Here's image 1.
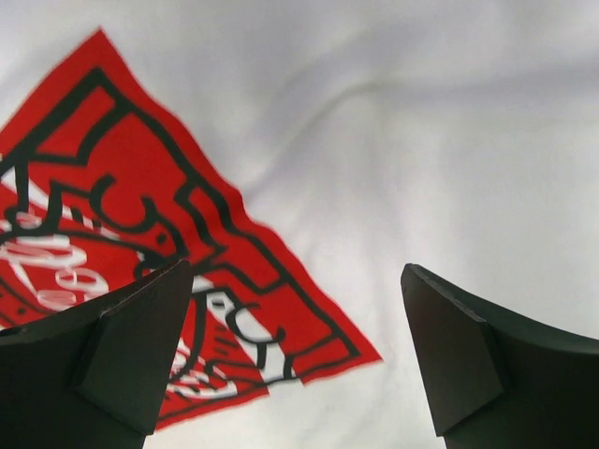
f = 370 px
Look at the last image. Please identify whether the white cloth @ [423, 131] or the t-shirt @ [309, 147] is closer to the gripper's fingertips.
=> The t-shirt
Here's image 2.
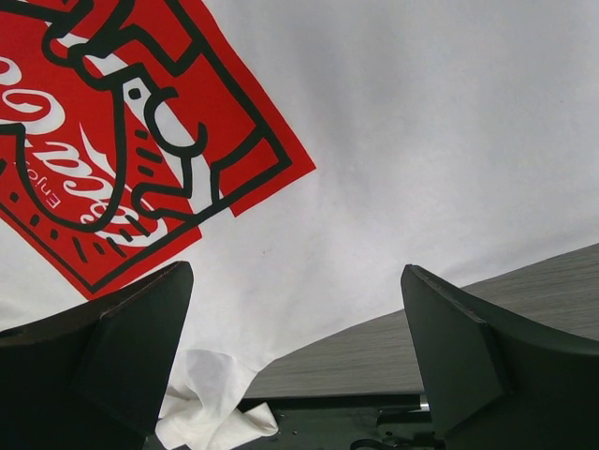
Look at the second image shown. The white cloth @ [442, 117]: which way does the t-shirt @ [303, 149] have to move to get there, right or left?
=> Right
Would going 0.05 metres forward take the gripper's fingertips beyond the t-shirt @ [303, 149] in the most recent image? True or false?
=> False
